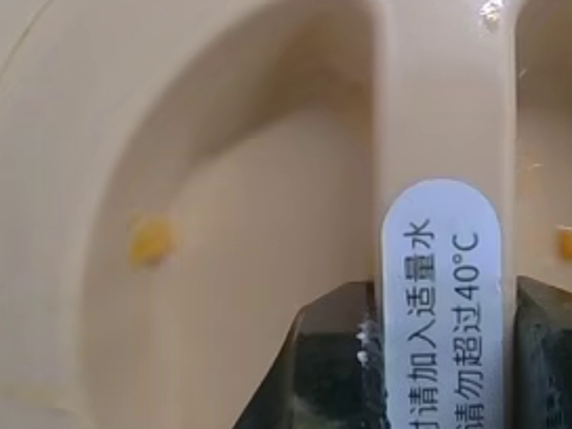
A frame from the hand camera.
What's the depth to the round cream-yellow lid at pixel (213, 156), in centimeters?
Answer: Its depth is about 11.3 centimeters.
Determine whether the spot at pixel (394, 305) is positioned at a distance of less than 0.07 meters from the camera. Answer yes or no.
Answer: No.
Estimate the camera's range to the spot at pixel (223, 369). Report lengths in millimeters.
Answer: Maybe 109 millimeters.
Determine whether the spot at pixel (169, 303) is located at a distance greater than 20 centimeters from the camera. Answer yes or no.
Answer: No.
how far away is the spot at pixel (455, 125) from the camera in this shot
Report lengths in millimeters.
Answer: Roughly 92 millimeters from the viewpoint.
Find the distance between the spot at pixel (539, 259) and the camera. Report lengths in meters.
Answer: The camera is 0.106 meters from the spot at pixel (539, 259).
